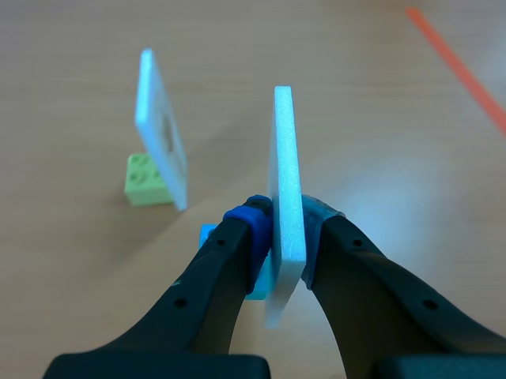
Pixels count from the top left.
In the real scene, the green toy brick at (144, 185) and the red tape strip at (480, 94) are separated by thirty-four centimetres, point to point.
